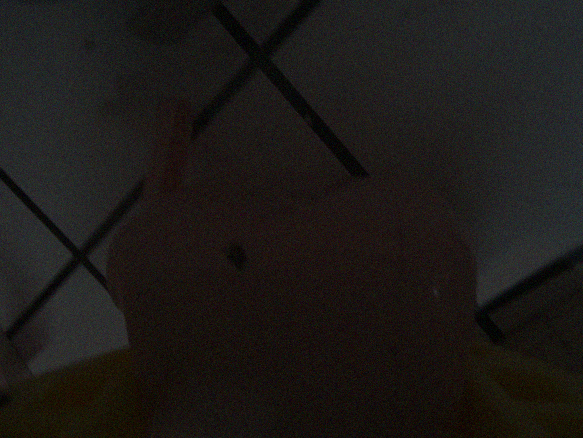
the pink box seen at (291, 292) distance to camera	0.056 m
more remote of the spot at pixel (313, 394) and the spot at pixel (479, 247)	the spot at pixel (479, 247)
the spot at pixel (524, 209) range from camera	0.098 m
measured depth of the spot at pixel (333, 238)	0.055 m
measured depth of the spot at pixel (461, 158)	0.098 m
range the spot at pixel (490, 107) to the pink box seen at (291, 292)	0.076 m
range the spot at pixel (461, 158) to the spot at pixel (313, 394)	0.073 m
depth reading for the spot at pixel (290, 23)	0.097 m
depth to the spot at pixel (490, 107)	0.093 m
